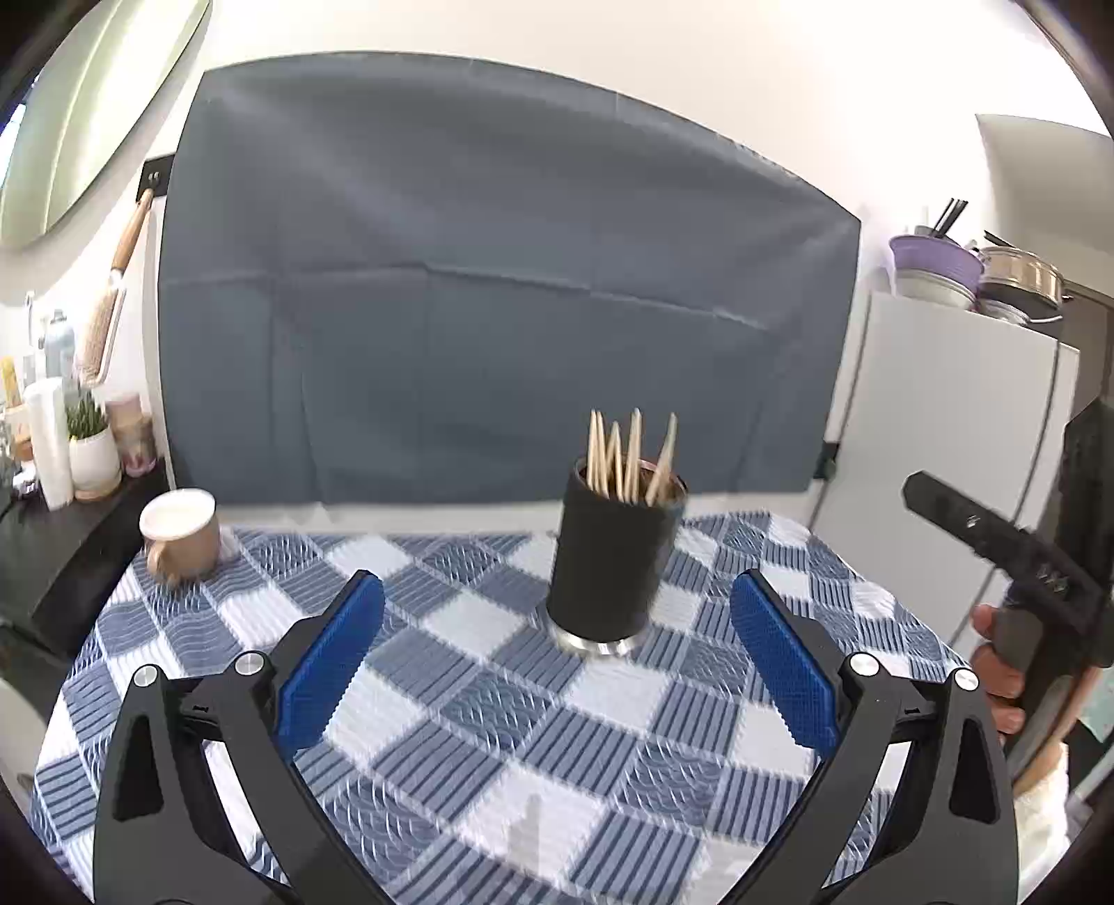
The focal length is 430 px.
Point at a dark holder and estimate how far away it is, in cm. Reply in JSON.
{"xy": [610, 554], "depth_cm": 33.7}
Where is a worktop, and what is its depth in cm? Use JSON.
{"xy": [488, 766], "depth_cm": 24.1}
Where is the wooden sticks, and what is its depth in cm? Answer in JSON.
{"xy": [633, 459], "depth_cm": 40.4}
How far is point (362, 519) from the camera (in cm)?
54.2
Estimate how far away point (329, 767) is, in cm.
20.5
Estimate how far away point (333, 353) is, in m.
0.452
